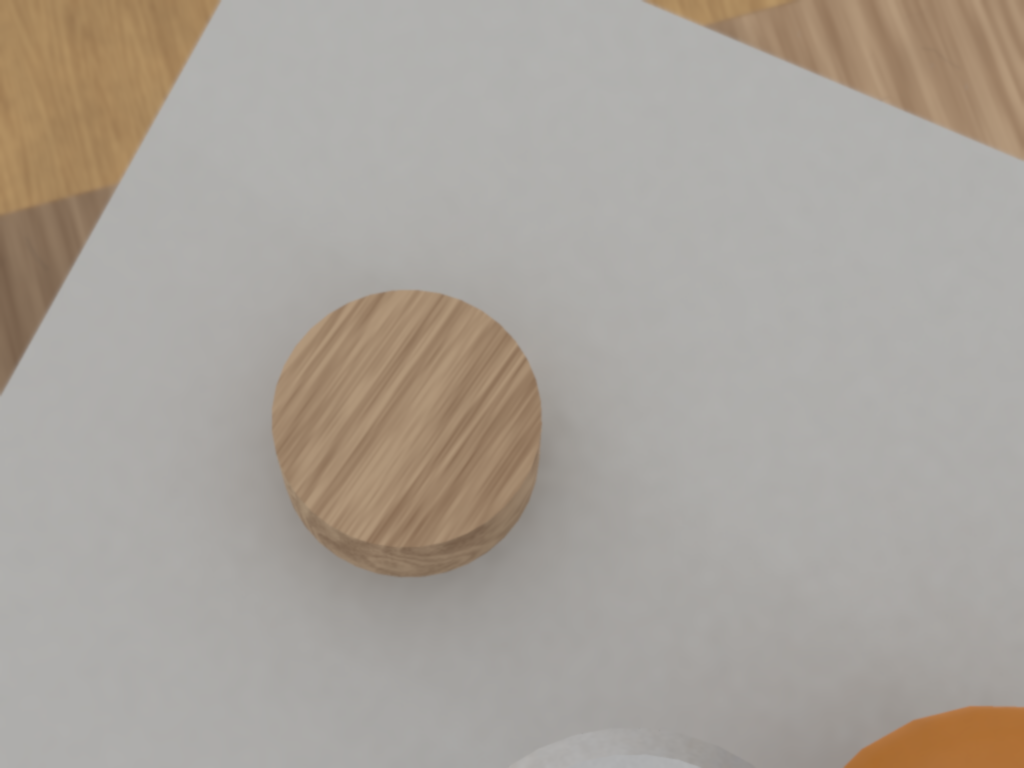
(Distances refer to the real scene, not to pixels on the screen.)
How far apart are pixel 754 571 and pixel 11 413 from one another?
0.457 feet

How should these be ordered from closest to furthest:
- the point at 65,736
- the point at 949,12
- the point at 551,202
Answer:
the point at 65,736 < the point at 551,202 < the point at 949,12

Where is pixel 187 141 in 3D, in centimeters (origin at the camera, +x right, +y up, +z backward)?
(-6.2, 4.6, -47.5)

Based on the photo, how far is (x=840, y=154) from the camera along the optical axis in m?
0.475

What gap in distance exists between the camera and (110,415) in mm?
457

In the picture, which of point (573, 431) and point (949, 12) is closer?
point (573, 431)

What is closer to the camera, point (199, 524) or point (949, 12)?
point (199, 524)

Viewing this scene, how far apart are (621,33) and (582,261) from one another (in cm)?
4.8

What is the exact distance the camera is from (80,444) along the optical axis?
17.94 inches

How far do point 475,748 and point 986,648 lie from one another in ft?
0.306

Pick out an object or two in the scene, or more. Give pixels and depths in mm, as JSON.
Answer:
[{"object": "cylinder", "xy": [408, 432], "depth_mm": 434}]

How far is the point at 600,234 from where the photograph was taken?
47.0 centimetres

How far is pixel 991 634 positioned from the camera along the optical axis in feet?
1.464

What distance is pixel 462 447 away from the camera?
1.422 feet

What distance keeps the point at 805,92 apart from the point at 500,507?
109mm

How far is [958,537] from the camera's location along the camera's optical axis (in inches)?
17.78

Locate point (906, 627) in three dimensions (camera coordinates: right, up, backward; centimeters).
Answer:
(7.1, -4.4, -44.6)

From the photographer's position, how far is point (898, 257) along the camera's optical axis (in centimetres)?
46.9
